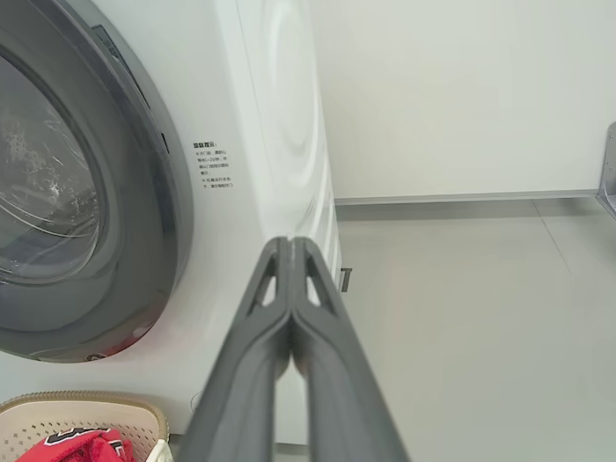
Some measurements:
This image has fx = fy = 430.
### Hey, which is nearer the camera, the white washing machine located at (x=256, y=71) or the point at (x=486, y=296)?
The white washing machine located at (x=256, y=71)

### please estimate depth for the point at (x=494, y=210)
108.5 cm

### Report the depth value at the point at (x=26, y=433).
55.4 cm

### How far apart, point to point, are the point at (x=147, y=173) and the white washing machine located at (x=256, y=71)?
13.6 cm

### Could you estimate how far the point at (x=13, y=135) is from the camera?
43.5 cm

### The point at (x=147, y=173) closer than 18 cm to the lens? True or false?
False

